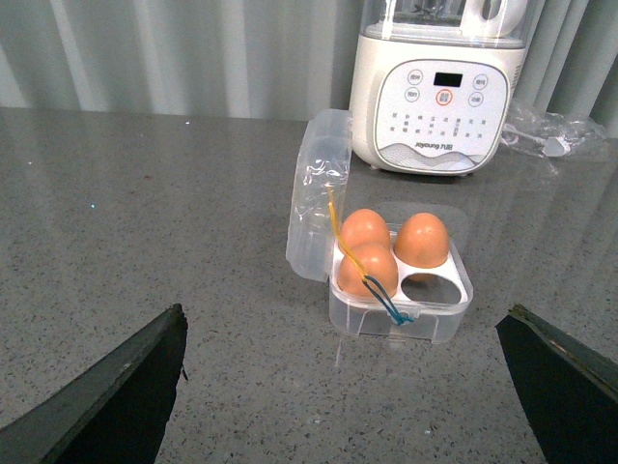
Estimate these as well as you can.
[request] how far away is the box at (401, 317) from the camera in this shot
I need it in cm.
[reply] 25.1 centimeters
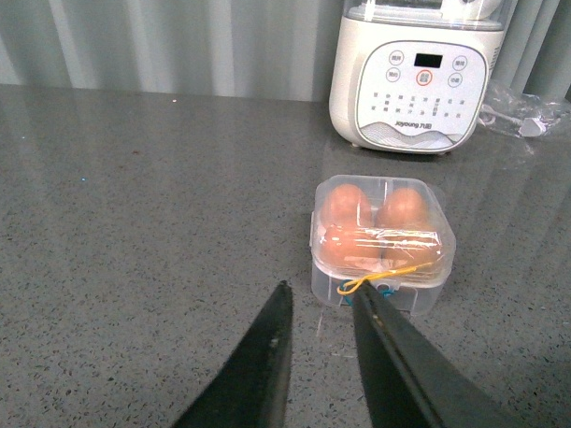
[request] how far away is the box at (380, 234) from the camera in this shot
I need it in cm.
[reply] 26.0 centimeters
